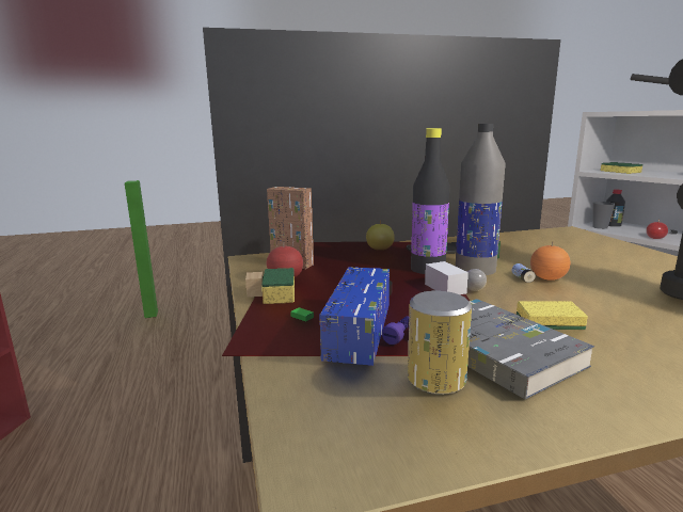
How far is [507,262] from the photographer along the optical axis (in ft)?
3.457

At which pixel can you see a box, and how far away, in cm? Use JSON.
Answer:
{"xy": [355, 317], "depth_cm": 60.2}

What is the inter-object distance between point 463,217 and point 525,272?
0.167m

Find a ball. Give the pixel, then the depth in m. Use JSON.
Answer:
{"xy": [476, 280], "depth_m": 0.856}

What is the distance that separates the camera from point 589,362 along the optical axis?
0.606 meters

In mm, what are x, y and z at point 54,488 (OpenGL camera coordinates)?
(-887, -718, -1409)

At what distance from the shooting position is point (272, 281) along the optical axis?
83.3 cm

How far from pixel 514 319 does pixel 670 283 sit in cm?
38.1

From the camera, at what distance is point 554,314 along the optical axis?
71.6 cm

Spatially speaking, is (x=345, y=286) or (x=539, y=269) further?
(x=539, y=269)

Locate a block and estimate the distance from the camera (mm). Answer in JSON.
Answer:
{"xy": [446, 277], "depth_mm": 846}

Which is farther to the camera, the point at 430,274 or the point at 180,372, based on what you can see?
the point at 180,372

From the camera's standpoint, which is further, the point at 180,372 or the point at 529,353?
the point at 180,372

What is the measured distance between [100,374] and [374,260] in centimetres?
159.2

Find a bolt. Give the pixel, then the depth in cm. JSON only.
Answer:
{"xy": [395, 331], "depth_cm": 66.2}

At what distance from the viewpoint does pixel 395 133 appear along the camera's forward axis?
133.3cm

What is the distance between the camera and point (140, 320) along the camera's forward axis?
259.9 cm

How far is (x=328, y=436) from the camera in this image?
0.483m

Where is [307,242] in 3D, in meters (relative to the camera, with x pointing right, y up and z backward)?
(-0.075, 0.030, -1.018)

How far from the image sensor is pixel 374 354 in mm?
621

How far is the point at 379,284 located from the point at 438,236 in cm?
28.9
